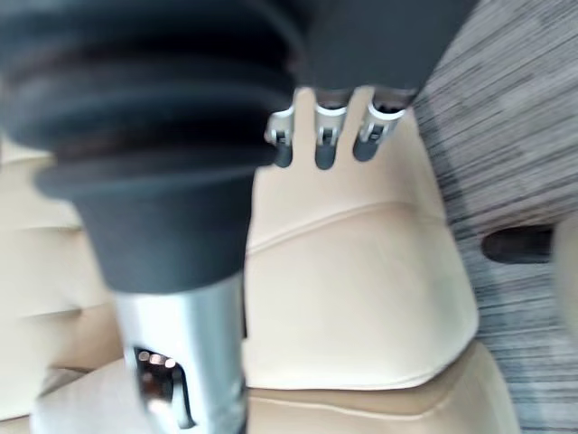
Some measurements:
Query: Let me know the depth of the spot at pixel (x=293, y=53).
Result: approx. 6.1 cm
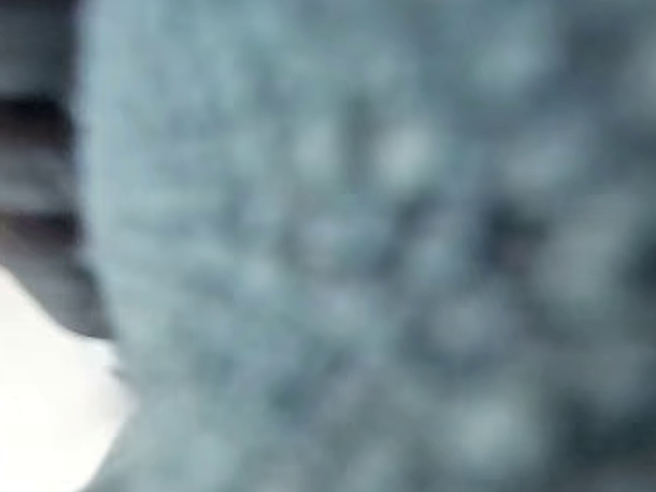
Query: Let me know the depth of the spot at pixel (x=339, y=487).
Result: approx. 6.6 cm
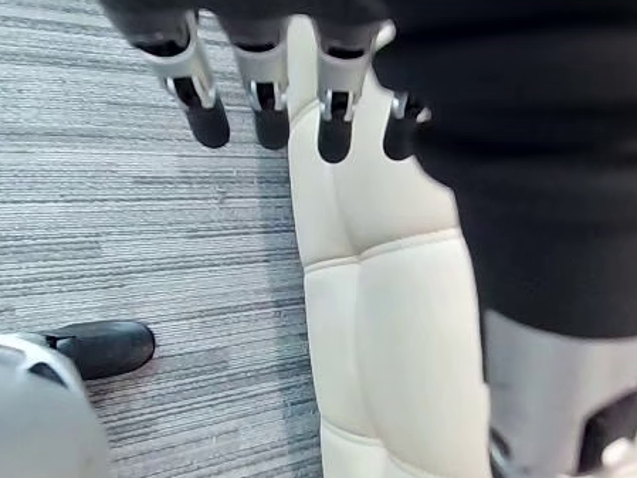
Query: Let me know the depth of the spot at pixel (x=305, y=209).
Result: approx. 51.7 cm
